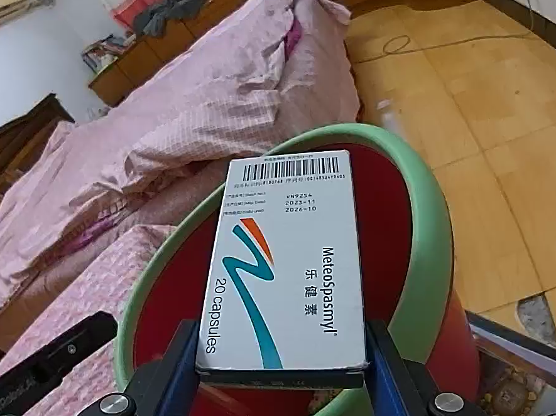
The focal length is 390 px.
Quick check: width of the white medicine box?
Somewhere near 0.048 m.
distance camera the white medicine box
0.120 m from the camera.
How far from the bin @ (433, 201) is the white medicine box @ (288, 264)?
Around 0.098 m, point to point.
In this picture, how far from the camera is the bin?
I'd estimate 0.182 m.
